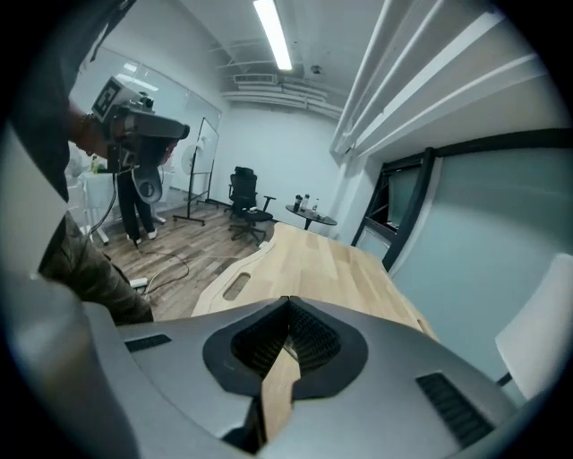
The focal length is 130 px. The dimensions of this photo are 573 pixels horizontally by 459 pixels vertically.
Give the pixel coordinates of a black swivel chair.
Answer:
[245,205]

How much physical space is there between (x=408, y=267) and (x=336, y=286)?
3.039 feet

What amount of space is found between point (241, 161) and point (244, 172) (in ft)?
3.243

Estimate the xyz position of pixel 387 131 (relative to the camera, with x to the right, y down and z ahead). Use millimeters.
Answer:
(1101, -1104, 1113)

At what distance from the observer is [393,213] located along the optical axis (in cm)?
158.8

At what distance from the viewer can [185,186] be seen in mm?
3144

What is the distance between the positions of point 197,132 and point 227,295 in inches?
141.07

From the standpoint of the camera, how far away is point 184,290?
95.6cm

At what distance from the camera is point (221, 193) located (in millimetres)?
3246

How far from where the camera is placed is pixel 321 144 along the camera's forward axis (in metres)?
2.548

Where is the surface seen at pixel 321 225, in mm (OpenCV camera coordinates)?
(729, -101, 2925)

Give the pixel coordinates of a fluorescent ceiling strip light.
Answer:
(274, 35)

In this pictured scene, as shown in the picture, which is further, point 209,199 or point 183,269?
point 209,199

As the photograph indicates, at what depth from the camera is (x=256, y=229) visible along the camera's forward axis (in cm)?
232.0

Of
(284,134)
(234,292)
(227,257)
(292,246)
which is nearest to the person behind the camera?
(234,292)

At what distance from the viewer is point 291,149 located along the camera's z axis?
268.1cm

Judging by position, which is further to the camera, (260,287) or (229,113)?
(229,113)

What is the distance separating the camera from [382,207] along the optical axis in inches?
68.63

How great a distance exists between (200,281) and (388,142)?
2.375 metres
